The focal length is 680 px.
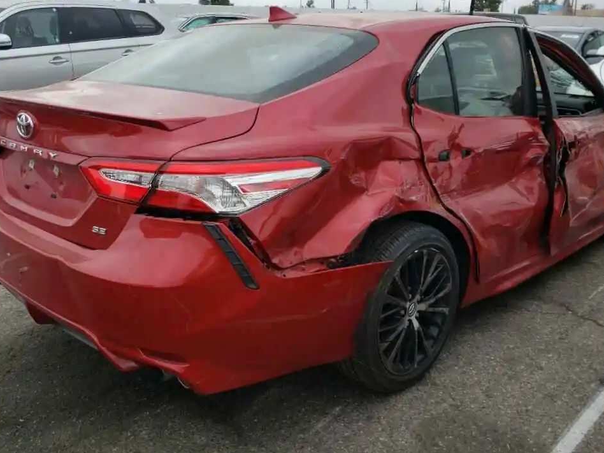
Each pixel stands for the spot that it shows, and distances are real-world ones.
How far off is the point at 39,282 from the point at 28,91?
94 cm

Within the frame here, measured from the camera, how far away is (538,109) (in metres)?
3.75

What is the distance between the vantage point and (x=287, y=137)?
2.43m

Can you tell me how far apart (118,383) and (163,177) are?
1.26m

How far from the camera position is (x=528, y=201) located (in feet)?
11.5

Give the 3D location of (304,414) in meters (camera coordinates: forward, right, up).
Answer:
(2.87, 0.01, -0.79)

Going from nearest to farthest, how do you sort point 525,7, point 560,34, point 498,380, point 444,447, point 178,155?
1. point 178,155
2. point 444,447
3. point 498,380
4. point 560,34
5. point 525,7

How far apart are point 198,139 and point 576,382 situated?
2069 millimetres

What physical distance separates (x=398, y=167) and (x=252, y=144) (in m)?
0.70

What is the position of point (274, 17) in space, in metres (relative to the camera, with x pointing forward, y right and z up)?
(3.45, -0.14, 1.06)

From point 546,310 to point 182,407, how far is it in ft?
7.02

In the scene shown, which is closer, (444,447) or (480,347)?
(444,447)

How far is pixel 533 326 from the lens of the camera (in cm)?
367

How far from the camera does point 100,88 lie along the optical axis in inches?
116

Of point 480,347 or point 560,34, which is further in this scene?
point 560,34

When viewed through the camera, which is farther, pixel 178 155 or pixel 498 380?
pixel 498 380

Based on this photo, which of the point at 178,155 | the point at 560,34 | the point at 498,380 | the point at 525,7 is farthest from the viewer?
the point at 525,7

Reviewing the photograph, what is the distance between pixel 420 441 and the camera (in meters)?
2.69

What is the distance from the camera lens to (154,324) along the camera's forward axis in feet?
7.45

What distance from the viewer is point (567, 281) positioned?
4296mm

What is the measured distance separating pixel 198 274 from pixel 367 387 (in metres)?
1.05

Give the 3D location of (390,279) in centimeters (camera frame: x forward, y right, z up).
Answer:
(271, 35, -21)

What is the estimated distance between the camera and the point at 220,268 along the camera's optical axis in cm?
224
